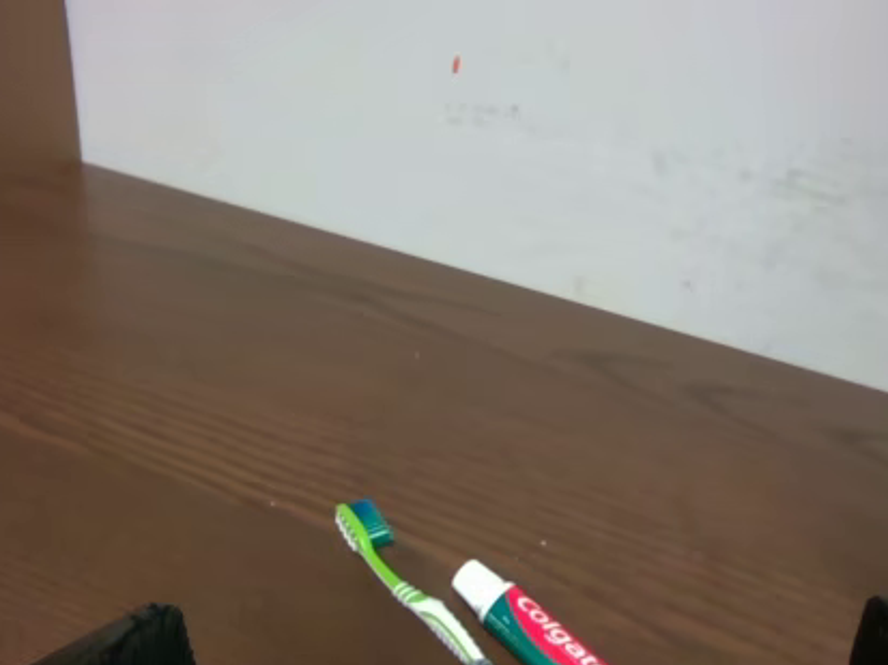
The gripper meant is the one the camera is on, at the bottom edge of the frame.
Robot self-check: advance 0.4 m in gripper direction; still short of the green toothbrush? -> No.
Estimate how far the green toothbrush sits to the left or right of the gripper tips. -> 0.066 m to the left.
